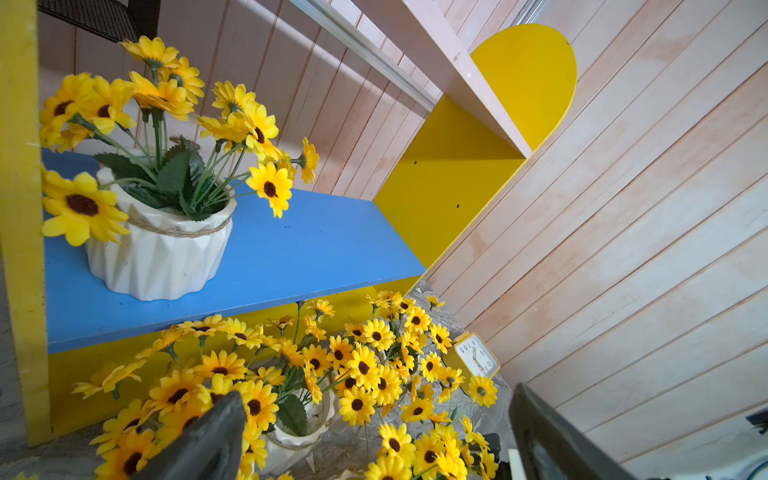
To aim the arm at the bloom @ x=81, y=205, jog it 14 cm to the left and 5 cm up.
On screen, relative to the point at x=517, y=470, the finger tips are higher.
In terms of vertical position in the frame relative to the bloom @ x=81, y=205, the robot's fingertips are further down.
